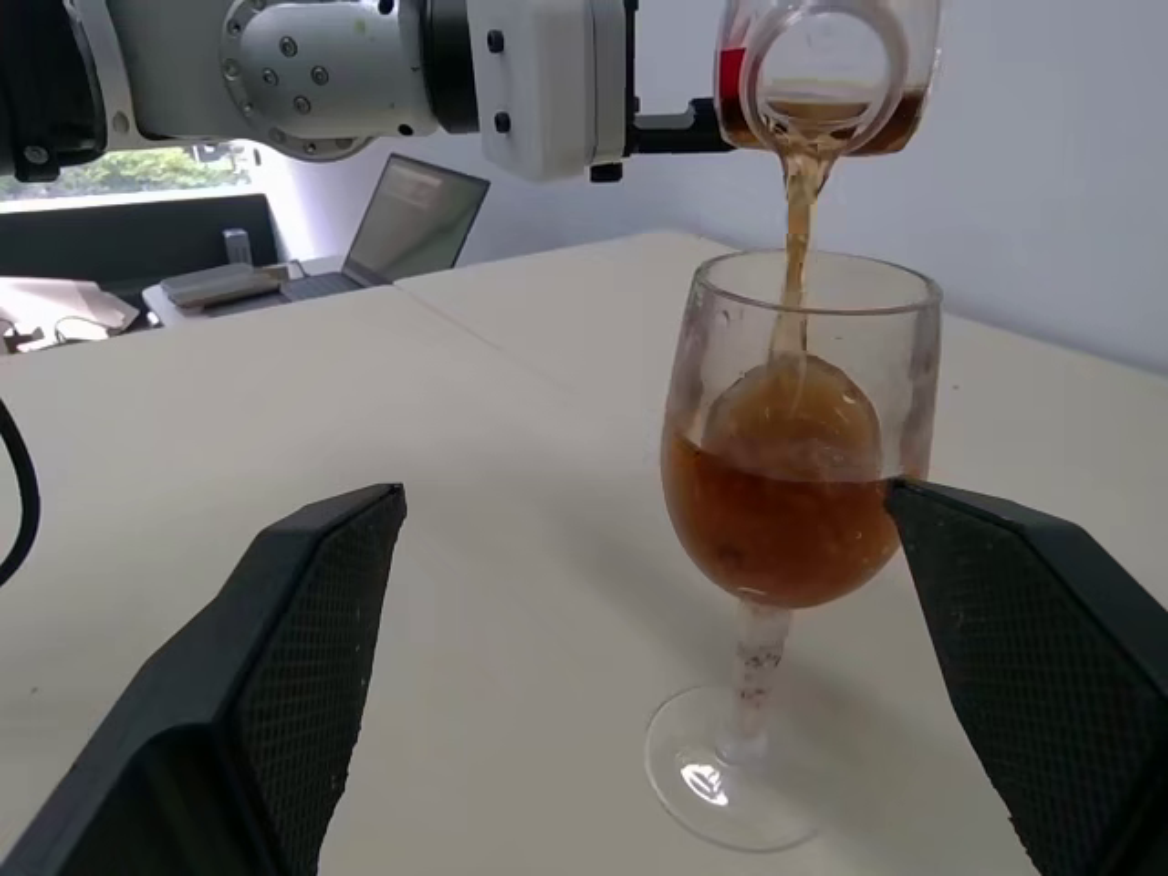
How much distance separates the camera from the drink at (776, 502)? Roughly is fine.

It's about 17 cm away.

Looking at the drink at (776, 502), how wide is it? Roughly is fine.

About 6 cm across.

